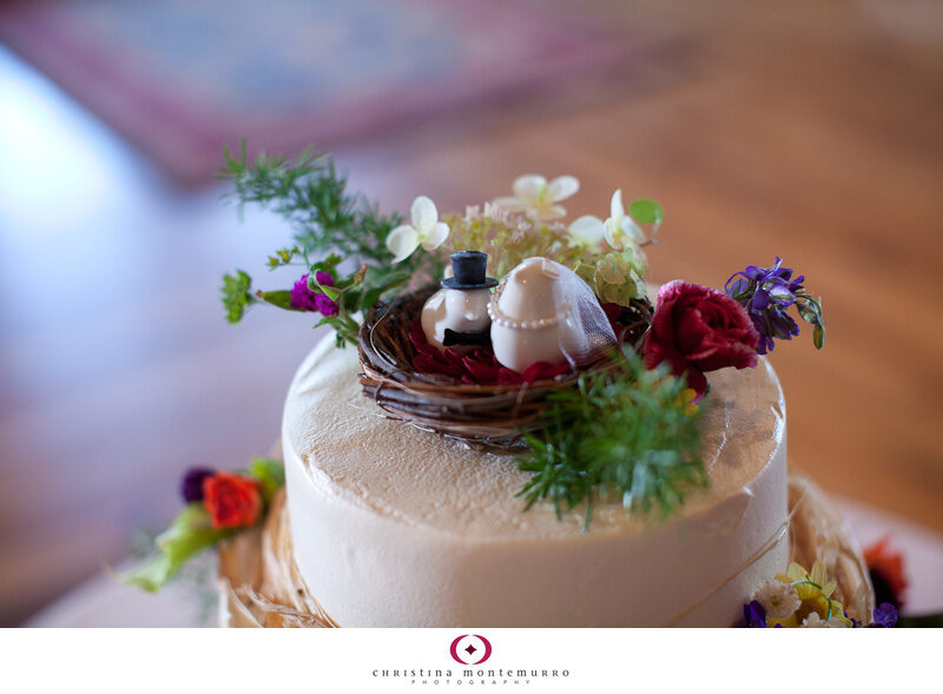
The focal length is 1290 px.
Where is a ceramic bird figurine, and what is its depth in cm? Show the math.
Pixel: (547, 317)
Opposite edges: (488, 305), (614, 334)
Size in the image = sqrt((614 - 488)^2 + (334 - 305)^2) = 129 px
True size: about 4.0 cm
Distance from the camera = focal length * true size / size in the image = 1290 * 4.0 / 129 = 40.0 cm
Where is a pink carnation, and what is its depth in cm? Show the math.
Pixel: (699, 332)
Opposite edges: (652, 319), (756, 349)
Size in the image = sqrt((756 - 652)^2 + (349 - 319)^2) = 108 px
True size: about 3.4 cm
Distance from the camera = focal length * true size / size in the image = 1290 * 3.4 / 108 = 40.6 cm
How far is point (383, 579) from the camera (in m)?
0.401
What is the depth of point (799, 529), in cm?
48.2
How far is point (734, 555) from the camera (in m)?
0.405
